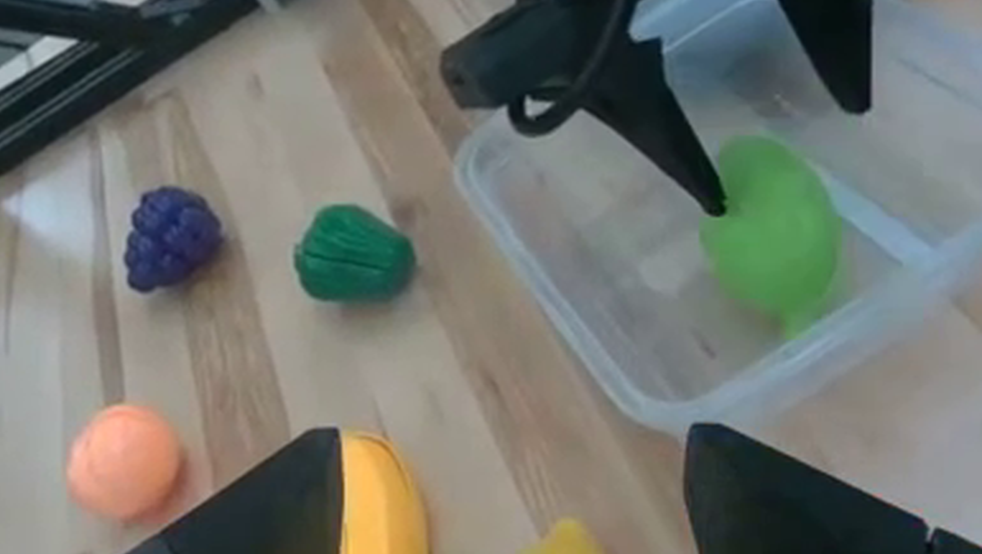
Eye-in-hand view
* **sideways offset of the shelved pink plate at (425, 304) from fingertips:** shelved pink plate not visible
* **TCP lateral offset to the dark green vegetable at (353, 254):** 5 centimeters left
